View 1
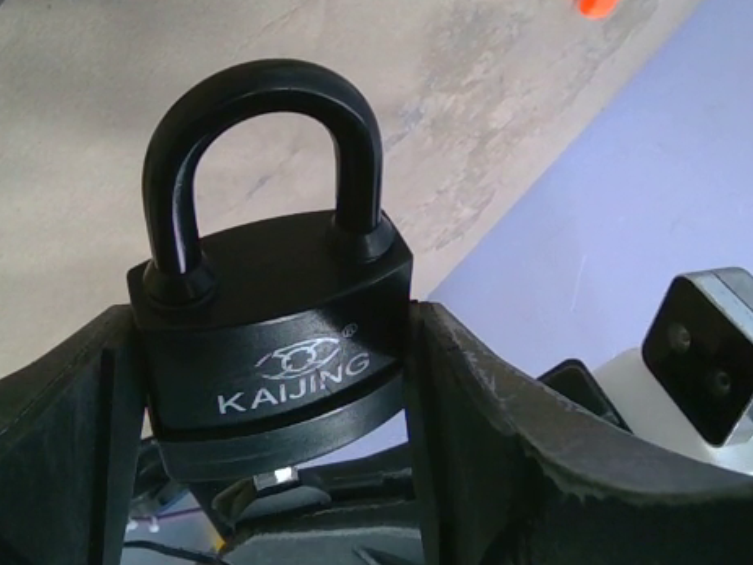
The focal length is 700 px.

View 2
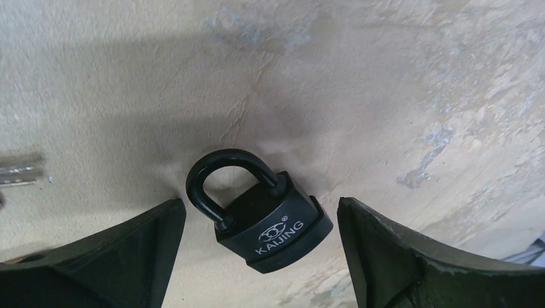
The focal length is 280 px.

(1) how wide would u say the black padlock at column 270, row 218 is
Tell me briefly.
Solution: Around 0.053 m, I'd say.
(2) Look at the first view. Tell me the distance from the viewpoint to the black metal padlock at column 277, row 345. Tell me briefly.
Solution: It's 0.122 m away.
